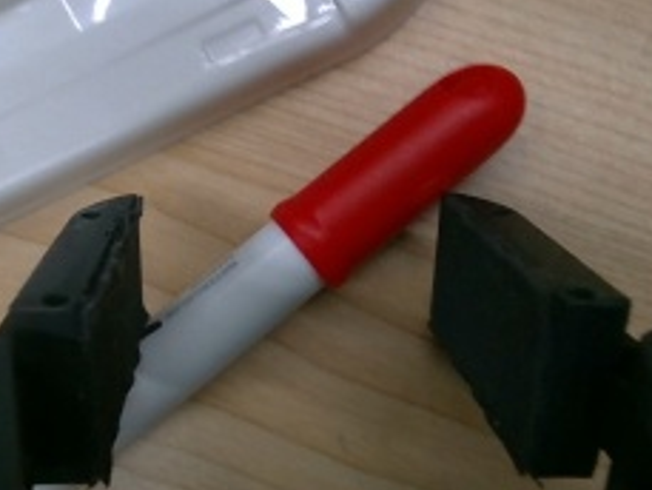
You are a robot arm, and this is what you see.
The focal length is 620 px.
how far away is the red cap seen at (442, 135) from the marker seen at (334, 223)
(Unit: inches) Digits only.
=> 0.9
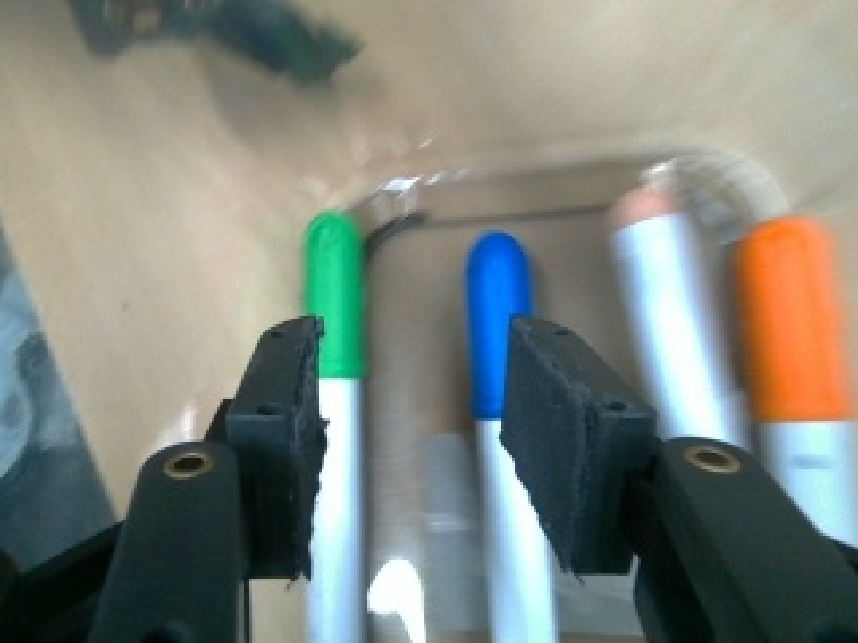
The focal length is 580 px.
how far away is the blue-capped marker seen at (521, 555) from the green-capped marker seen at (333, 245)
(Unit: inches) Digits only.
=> 3.7
